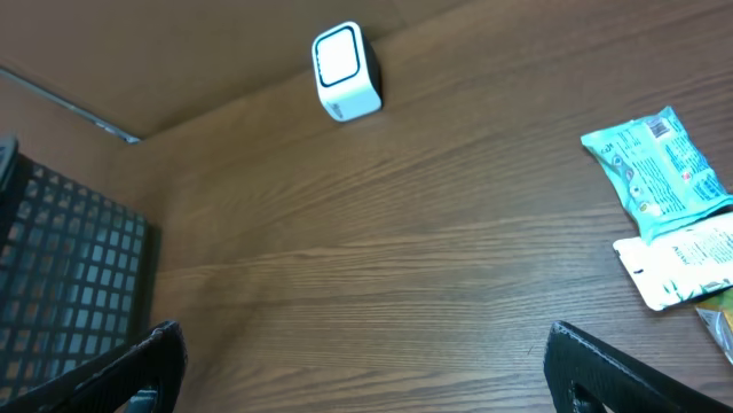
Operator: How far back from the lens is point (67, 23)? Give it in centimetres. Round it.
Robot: 68
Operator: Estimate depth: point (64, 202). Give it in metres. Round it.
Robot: 0.60
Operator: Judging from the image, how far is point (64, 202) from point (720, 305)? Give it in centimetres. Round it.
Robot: 83
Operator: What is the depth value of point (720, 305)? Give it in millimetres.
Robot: 287
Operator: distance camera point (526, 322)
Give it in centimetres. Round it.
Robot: 38
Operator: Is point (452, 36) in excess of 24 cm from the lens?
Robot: yes
